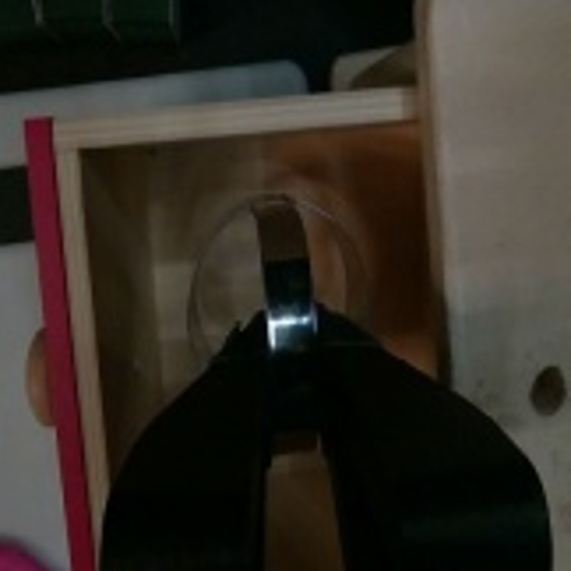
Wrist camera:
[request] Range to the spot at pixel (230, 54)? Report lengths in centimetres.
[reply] 22.6
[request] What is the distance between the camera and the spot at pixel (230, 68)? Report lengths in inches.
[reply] 8.9
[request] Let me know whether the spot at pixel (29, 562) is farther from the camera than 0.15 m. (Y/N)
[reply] Y.
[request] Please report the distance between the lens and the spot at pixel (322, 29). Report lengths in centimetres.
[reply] 23.2
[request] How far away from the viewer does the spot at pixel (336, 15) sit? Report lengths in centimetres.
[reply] 23.2
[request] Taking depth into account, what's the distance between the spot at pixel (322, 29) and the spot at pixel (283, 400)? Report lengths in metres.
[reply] 0.153
